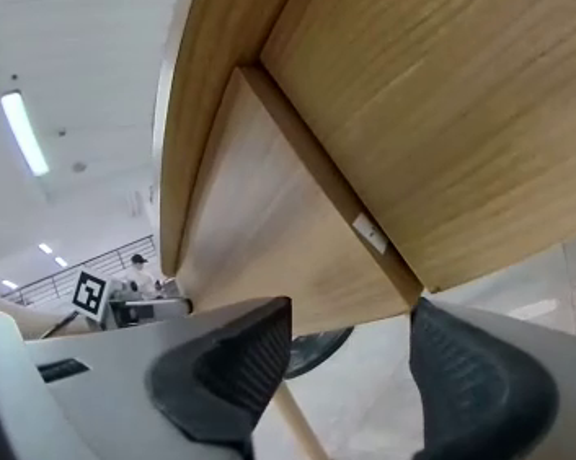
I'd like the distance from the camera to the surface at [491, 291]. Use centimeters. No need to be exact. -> 49 cm
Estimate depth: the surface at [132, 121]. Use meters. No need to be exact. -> 3.08 m
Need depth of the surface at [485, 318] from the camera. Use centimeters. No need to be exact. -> 8 cm
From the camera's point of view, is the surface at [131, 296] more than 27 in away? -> no
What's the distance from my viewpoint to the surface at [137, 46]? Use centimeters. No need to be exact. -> 211 cm
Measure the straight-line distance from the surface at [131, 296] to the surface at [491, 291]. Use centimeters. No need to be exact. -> 76 cm
